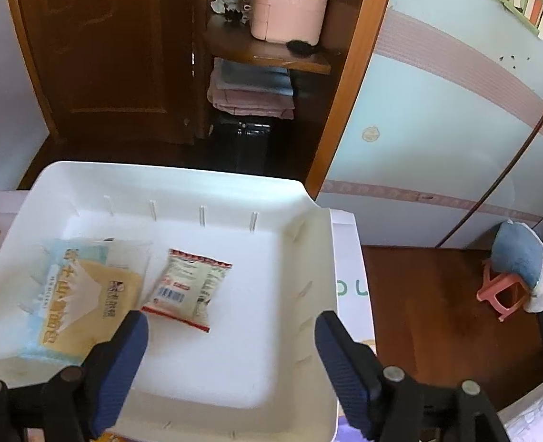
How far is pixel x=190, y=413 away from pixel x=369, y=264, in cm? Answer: 105.4 cm
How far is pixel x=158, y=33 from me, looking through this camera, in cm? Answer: 90.5 cm
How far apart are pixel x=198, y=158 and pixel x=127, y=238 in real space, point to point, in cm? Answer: 106.7 cm
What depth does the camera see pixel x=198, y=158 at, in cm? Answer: 131.8 cm
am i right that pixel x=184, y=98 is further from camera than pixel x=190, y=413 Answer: Yes
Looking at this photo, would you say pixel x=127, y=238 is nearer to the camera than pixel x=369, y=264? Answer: Yes
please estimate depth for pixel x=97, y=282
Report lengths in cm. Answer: 24.8 cm
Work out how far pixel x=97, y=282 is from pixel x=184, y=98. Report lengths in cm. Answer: 111.5 cm
